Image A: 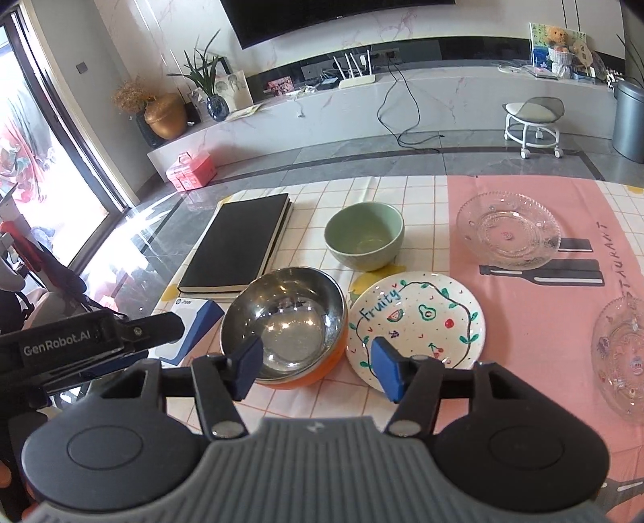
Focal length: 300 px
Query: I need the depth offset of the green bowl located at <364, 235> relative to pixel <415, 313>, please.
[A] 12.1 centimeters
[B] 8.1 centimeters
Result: B
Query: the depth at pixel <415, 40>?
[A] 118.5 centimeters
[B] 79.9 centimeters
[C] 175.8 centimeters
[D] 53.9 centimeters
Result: A
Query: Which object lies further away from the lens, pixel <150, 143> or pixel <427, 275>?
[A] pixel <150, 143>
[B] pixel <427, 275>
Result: A
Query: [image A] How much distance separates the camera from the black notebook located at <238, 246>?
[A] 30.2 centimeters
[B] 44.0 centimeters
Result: B
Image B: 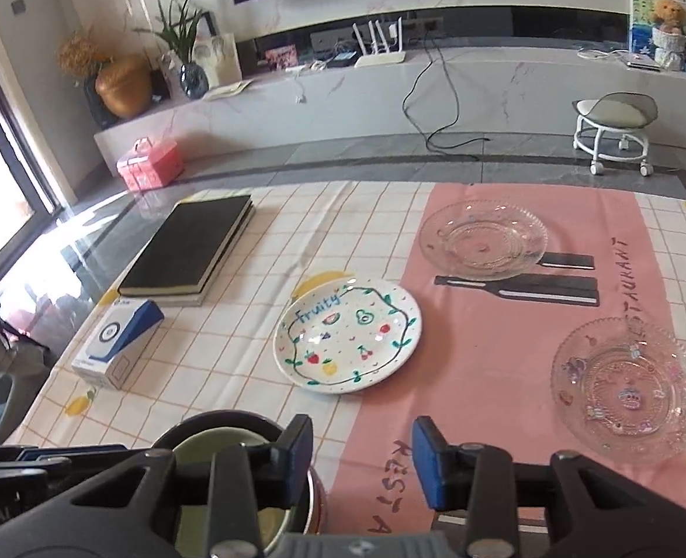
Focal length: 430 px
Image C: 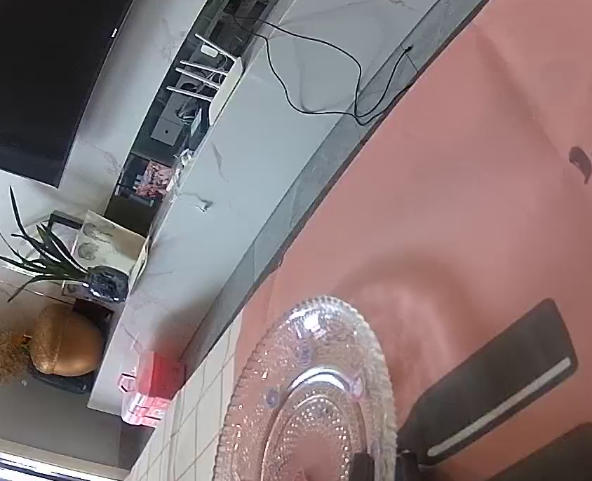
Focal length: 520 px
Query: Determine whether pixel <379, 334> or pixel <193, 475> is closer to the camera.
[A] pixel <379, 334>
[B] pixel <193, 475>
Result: A
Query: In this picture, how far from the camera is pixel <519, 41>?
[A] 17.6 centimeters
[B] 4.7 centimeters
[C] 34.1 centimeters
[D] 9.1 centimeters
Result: A
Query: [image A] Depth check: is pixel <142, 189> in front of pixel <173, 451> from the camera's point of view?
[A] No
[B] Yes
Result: A
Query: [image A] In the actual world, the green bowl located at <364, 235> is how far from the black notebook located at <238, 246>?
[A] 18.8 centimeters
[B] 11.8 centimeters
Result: A
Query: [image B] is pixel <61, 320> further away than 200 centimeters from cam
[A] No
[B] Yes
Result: A
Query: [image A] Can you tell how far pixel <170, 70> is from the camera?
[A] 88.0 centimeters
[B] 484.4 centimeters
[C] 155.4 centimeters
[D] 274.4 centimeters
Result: C
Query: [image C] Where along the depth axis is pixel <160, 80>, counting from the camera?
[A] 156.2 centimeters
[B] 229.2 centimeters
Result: A
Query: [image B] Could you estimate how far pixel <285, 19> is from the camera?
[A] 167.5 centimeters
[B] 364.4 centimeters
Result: A
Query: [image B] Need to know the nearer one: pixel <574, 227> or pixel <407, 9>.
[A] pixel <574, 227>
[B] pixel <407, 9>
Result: A
